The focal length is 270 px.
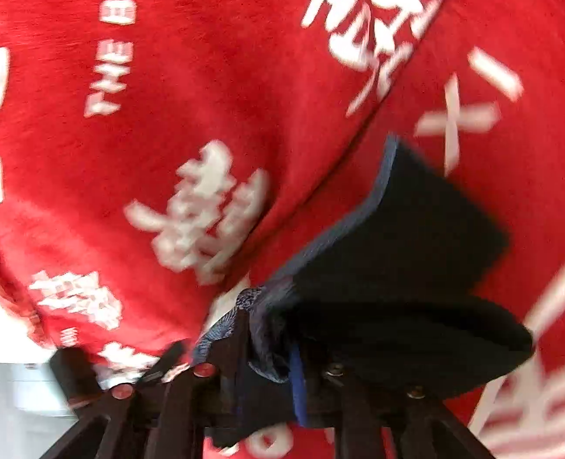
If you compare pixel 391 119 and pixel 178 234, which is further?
pixel 178 234

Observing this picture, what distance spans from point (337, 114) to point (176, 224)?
0.23m

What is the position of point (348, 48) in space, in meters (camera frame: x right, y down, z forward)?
(0.053, -0.142, 0.171)

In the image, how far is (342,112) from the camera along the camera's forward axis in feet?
0.69

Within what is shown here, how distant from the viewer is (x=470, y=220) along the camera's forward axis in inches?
5.04

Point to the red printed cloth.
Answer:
(163, 128)

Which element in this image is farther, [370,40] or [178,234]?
[178,234]

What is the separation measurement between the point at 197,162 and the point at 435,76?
0.803 feet

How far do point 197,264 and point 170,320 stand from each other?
7.00 inches

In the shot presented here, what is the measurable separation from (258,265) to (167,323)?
0.887 ft

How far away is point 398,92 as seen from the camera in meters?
0.18

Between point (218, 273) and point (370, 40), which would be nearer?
point (370, 40)

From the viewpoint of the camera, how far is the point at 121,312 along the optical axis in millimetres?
478

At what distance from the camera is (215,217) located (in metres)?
0.33

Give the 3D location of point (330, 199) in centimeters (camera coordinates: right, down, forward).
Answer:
(4.7, -3.0, 25.9)

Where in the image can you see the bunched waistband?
(254, 302)

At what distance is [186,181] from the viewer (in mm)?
291

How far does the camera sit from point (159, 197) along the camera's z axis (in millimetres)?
299

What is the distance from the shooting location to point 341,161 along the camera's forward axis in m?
0.25
